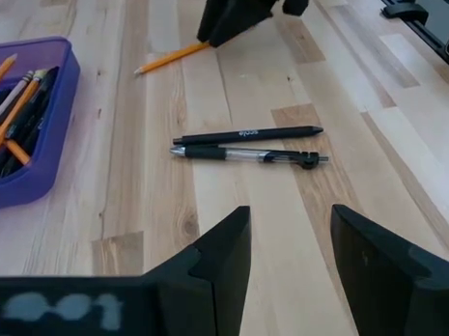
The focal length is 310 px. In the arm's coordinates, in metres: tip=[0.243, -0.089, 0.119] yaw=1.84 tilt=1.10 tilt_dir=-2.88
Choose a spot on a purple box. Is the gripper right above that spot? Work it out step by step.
Purple box: pixel (24, 186)
Where the gripper would land: (280, 327)
Gap right in the picture ≈ -0.203 m
Gap up in the picture ≈ 0.095 m
Picture right, in the arm's axes = (cos(yaw), sin(yaw)) = (cos(1.84), sin(1.84)) = (-0.266, 0.964)
Picture up, in the arm's axes = (-sin(yaw), cos(yaw)) = (-0.964, -0.266)
Move = gap right × picture right + gap up × picture up = -0.203 × (-0.266, 0.964) + 0.095 × (-0.964, -0.266) = (-0.038, -0.221) m
New position = tip + move = (0.243, -0.089) + (-0.038, -0.221) = (0.205, -0.310) m
Length of the move = √((-0.038)² + (-0.221)²) = 0.224 m
Lined up (within 0.02 m)? 0.224 ≥ 0.02, so no
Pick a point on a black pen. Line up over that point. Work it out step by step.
Black pen: pixel (303, 131)
Where the gripper would land: (280, 327)
Gap right in the picture ≈ 0.027 m
Gap up in the picture ≈ 0.172 m
Picture right, in the arm's axes = (cos(yaw), sin(yaw)) = (cos(1.84), sin(1.84)) = (-0.266, 0.964)
Picture up, in the arm's axes = (-sin(yaw), cos(yaw)) = (-0.964, -0.266)
Move = gap right × picture right + gap up × picture up = 0.027 × (-0.266, 0.964) + 0.172 × (-0.964, -0.266) = (-0.173, -0.020) m
New position = tip + move = (0.243, -0.089) + (-0.173, -0.020) = (0.070, -0.109) m
Length of the move = √((-0.173)² + (-0.020)²) = 0.174 m
Lined up to begin with (within 0.02 m)? 0.174 ≥ 0.02, so no
